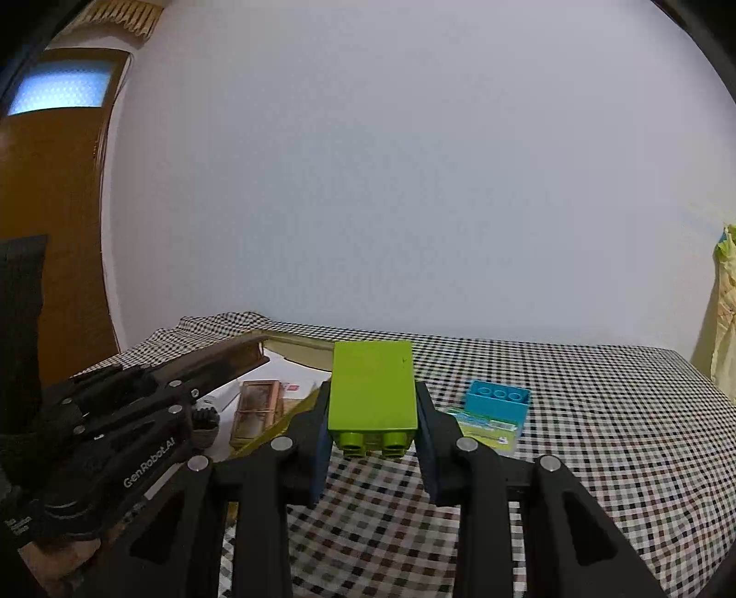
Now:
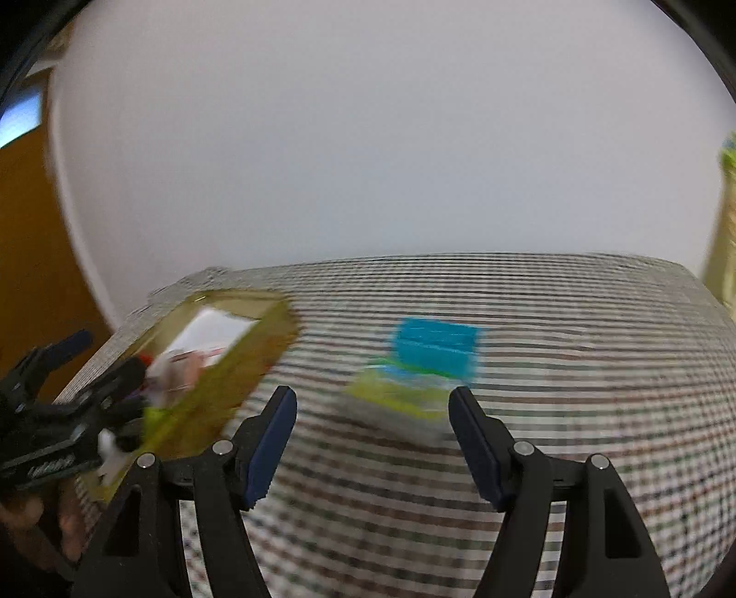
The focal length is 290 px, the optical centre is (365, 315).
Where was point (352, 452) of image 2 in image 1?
hidden
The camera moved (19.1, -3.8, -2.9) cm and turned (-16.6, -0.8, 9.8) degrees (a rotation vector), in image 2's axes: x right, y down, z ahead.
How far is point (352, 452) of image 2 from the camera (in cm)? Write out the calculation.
Same point in image 1: hidden, so can't triangulate
Estimated depth: about 19.5 cm
